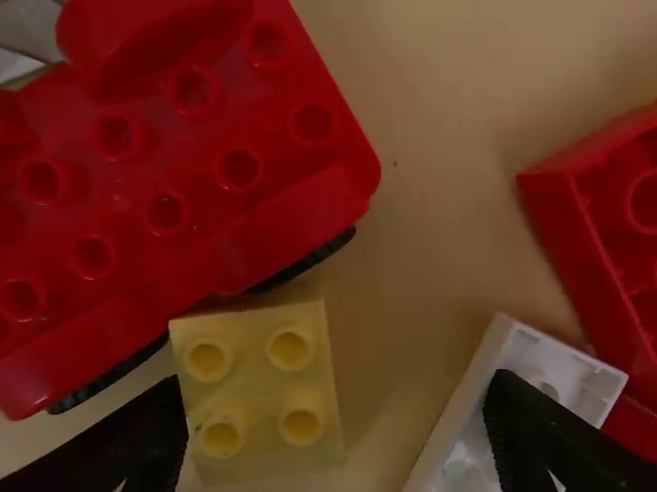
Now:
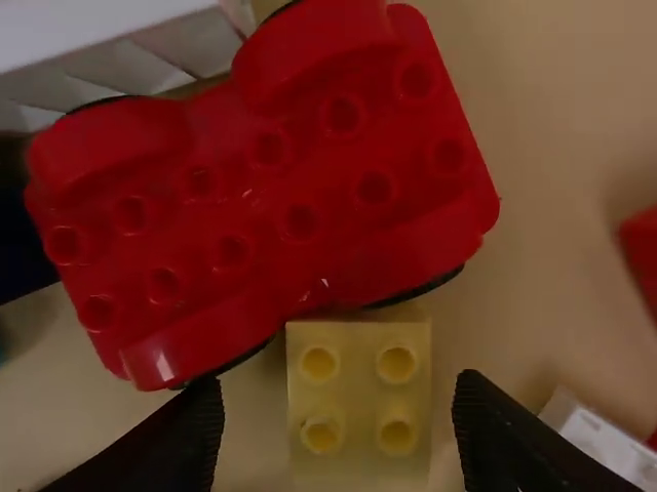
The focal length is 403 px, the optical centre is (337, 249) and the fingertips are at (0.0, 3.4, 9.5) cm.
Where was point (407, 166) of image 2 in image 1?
[272, 139]
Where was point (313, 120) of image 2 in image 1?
[163, 100]
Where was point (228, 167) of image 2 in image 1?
[77, 161]
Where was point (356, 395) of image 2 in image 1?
[253, 389]
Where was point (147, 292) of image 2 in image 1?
[3, 309]
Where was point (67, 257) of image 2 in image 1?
out of view
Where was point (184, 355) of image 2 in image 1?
[52, 373]
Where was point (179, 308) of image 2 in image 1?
[42, 322]
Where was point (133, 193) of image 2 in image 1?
out of view
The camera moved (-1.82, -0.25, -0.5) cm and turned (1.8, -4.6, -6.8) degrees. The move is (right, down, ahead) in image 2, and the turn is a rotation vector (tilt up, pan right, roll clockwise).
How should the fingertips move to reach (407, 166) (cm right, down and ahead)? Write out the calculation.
In image 1: (272, 139)
Lens distortion: small
Without the rotation = (272, 139) rotated by (-1.8, 4.6, 6.8) degrees = (318, 148)
Disparity in x = 318 - 407 = -89 px
Pixels from centre = 318 - 337 = -19 px
Depth = (focal length × move right - pixels from centre × move ahead) / disparity = (403 × (-1.82) - (-19) × (-0.5)) / (-89) = (-733.46 - 9.5) / (-89) = -742.96 / (-89) = 8.3 cm
Right of the camera = (x - centre x) × depth / focal length = (407 - 337) × 8.3 / 403 = 1.4 cm
Down from the camera = (y - centre y) × depth / focal length = (166 - 249) × 8.3 / 403 = -1.7 cm
From the fingertips = (right, down, depth) - fingertips = (1.4, -1.7, 8.3) - (0.0, 3.4, 9.5) = (1.4, -5.1, -1.2) cm
Would the fingertips close on that exact spot? no
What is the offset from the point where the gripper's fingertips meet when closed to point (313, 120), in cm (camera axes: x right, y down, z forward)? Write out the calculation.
In image 1: (163, 100)
Lens distortion: small
Without the rotation = (163, 100) rotated by (-1.8, 4.6, 6.8) degrees = (219, 101)
Disparity in x = 219 - 313 = -94 px
Pixels from centre = 219 - 337 = -118 px
Depth = (focal length × move right - pixels from centre × move ahead) / disparity = (403 × (-1.82) - (-118) × (-0.5)) / (-94) = (-733.46 - 59) / (-94) = -792.46 / (-94) = 8.4 cm
Right of the camera = (x - centre x) × depth / focal length = (313 - 337) × 8.4 / 403 = -0.5 cm
Down from the camera = (y - centre y) × depth / focal length = (120 - 249) × 8.4 / 403 = -2.7 cm
From the fingertips = (right, down, depth) - fingertips = (-0.5, -2.7, 8.4) - (0.0, 3.4, 9.5) = (-0.5, -6.1, -1.1) cm
Would the fingertips close on that exact spot? no
